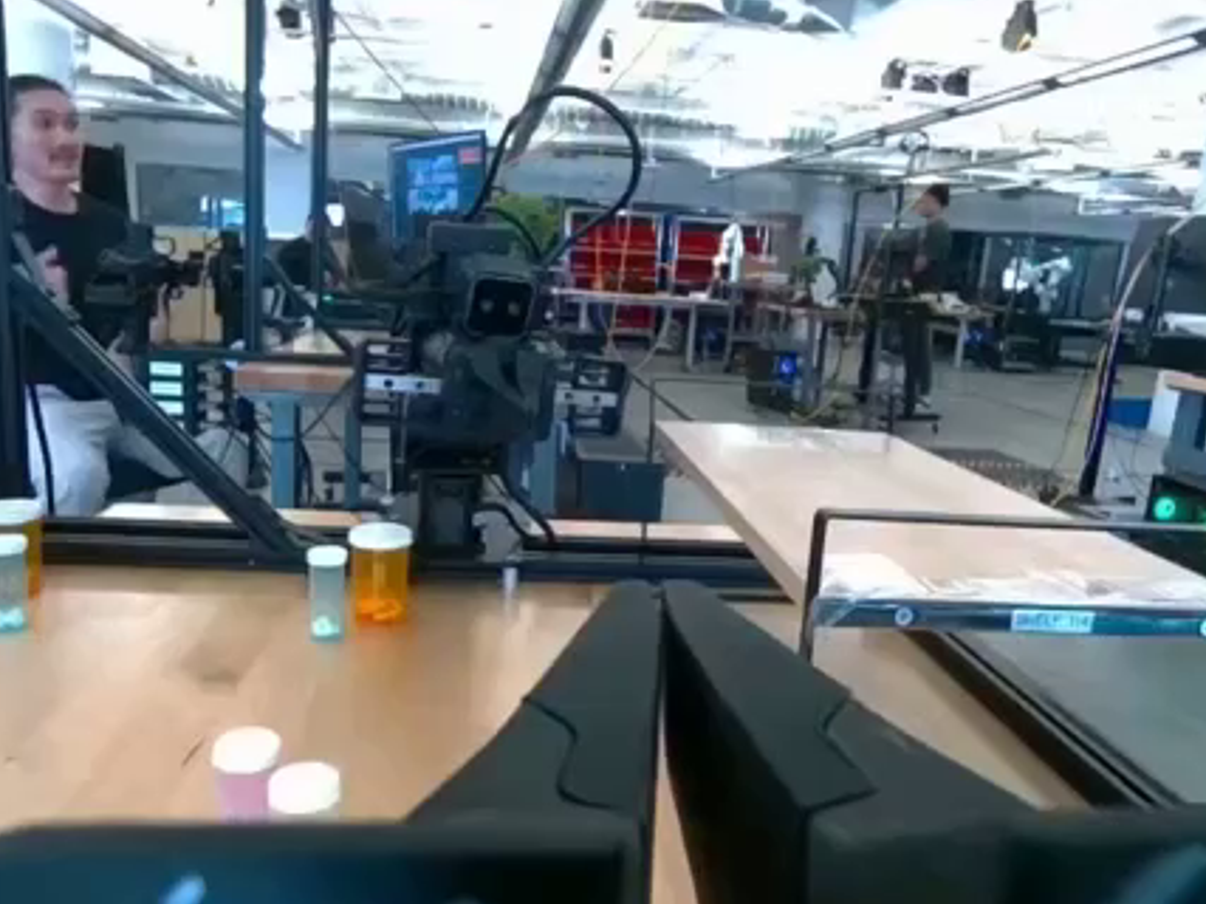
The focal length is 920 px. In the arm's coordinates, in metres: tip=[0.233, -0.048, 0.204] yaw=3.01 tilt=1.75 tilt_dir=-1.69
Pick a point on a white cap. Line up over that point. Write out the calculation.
White cap: pixel (309, 783)
Going straight down, the gripper lands: below the image
Error right in the image: about -0.107 m
Error up in the image: about 0.224 m
Image right, in the arm's axes = (cos(yaw), sin(yaw)) = (cos(3.01), sin(3.01)) = (-0.991, 0.131)
Image up, in the arm's axes = (-sin(yaw), cos(yaw)) = (-0.131, -0.991)
Move = error right * image right + error up * image up = -0.107 * (-0.991, 0.131) + 0.224 * (-0.131, -0.991) = (0.077, -0.236) m
Target = tip + move = (0.233, -0.048) + (0.077, -0.236) = (0.310, -0.284) m
Distance to move = sqrt(0.077^2 + (-0.236)^2) = 0.248 m
Lined up before the move (within 0.02 m)? 0.248 >= 0.02, so no
